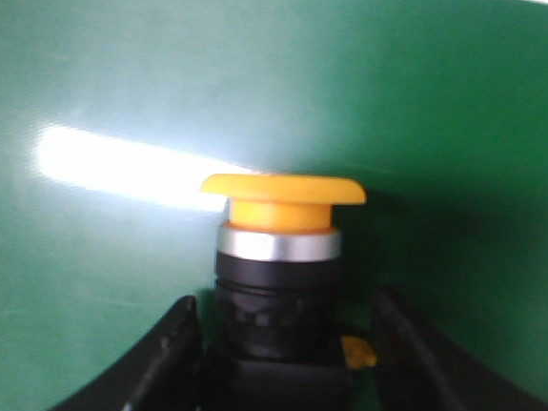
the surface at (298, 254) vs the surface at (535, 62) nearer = the surface at (298, 254)
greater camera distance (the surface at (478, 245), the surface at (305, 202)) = the surface at (478, 245)
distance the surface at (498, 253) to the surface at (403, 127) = 0.044 metres
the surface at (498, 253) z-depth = 0.130 metres
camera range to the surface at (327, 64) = 0.132 metres
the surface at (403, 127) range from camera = 0.131 metres
